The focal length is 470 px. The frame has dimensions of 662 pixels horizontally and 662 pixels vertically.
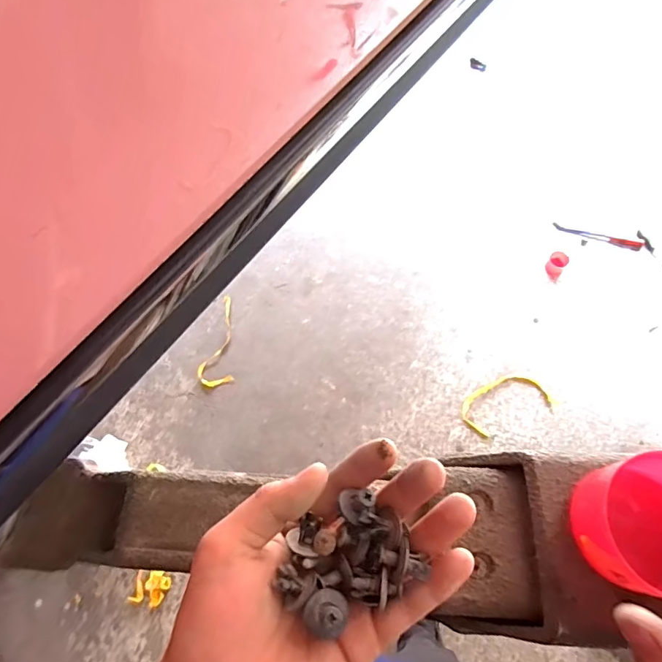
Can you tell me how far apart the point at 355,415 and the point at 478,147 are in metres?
1.224

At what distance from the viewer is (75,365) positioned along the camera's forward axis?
214 millimetres

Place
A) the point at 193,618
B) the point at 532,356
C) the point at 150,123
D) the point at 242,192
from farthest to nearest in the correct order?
1. the point at 532,356
2. the point at 150,123
3. the point at 242,192
4. the point at 193,618

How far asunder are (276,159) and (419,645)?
86.7 centimetres

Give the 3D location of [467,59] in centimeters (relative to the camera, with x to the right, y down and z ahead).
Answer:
(58.9, -117.3, 204.8)

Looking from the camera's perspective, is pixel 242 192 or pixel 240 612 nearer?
pixel 240 612

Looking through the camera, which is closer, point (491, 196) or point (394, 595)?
point (394, 595)

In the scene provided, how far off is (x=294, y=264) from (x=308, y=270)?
0.173ft

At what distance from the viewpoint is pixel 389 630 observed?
0.209m

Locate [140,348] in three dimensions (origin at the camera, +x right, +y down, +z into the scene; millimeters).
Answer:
(-97, 9, 242)

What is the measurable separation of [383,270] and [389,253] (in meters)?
0.128

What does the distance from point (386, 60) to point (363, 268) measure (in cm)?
139.7

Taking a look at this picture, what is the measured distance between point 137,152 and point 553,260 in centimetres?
139.7

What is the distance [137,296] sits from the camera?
0.220 metres

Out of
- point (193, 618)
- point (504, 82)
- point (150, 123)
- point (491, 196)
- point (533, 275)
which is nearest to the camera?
point (193, 618)

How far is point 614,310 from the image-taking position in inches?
61.89

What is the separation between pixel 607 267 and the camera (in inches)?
64.27

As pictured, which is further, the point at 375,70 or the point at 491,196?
the point at 491,196

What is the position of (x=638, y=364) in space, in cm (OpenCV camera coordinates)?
(96.3, 10.4, 148.0)

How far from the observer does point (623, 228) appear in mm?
1712

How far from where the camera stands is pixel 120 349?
0.230 metres

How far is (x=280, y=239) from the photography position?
165.8cm

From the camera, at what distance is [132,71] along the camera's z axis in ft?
2.063
